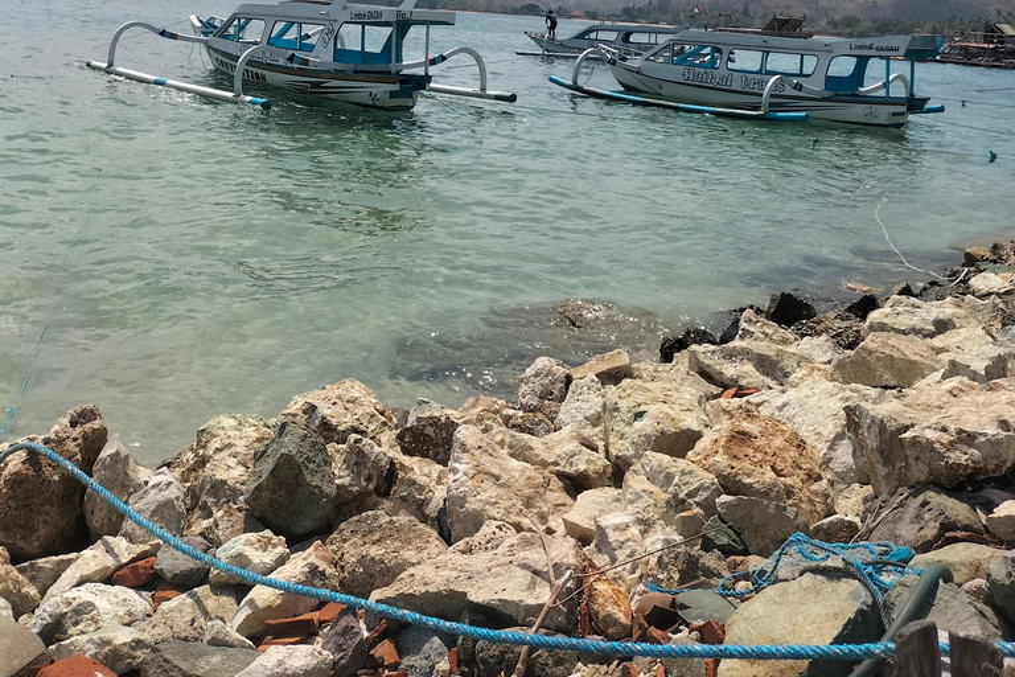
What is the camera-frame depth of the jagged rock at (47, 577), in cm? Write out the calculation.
Edges: (38, 592), (80, 553)
Real size across the view ≈ 25.2 cm
Apparent size = √((80 - 38)² + (592 - 553)²) = 57 px
Focal length ≈ 880 px
Depth = focal length × real size / apparent size = 880 × 25.2 / 57 = 389.1 cm
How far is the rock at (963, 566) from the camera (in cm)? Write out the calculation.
Edges: (909, 564), (1006, 551)
Real size across the view ≈ 33.4 cm
Apparent size = √((1006 - 909)² + (564 - 551)²) = 98 px
Depth = focal length × real size / apparent size = 880 × 33.4 / 98 = 299.9 cm
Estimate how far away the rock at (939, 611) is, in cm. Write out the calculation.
Edges: (884, 597), (1004, 623)
Real size across the view ≈ 35.3 cm
Apparent size = √((1004 - 884)² + (623 - 597)²) = 123 px
Depth = focal length × real size / apparent size = 880 × 35.3 / 123 = 252.6 cm
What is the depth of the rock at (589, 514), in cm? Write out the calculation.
Edges: (612, 487), (569, 536)
Real size across the view ≈ 30.6 cm
Apparent size = √((612 - 569)² + (536 - 487)²) = 65 px
Depth = focal length × real size / apparent size = 880 × 30.6 / 65 = 414.3 cm
